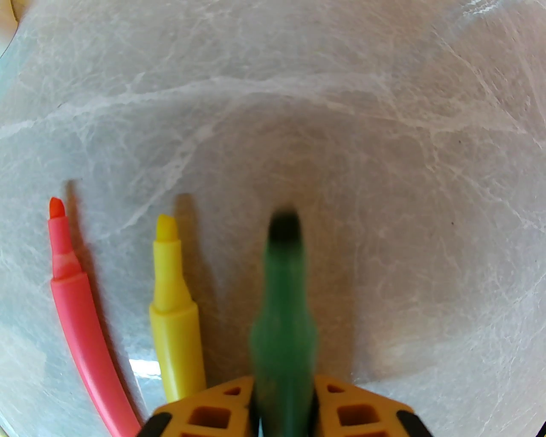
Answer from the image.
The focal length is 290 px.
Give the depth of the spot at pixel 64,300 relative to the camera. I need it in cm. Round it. 7 cm.
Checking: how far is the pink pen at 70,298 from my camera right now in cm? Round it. 7 cm.
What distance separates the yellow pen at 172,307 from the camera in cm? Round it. 7 cm.
